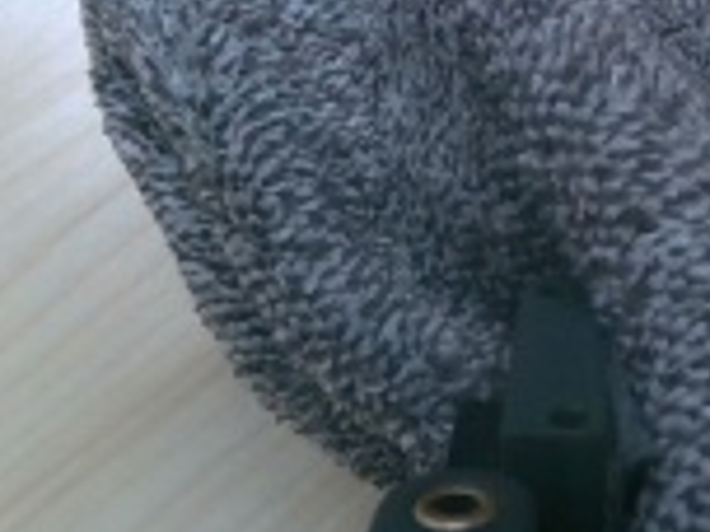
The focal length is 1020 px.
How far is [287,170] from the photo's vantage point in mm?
111

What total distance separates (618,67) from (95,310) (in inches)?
4.87

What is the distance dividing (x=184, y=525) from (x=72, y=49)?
11.8 centimetres

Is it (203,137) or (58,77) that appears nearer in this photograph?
(203,137)

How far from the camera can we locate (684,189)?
90 millimetres

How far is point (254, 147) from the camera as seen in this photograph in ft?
0.37

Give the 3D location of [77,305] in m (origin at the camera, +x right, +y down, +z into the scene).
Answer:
(-0.048, 0.007, 0.197)

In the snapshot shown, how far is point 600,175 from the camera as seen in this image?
93 mm

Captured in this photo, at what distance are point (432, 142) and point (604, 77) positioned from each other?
21 millimetres

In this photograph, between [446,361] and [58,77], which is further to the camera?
[58,77]

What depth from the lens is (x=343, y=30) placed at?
0.394 ft

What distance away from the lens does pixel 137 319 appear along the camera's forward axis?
0.19 m

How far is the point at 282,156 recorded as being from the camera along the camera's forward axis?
0.365 ft

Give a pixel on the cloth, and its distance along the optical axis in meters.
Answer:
(530, 165), 0.098 meters

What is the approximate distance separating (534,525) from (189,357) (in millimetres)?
124

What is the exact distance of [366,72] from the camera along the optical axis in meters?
0.12

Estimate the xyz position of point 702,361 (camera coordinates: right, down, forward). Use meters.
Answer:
(0.029, 0.008, 0.081)
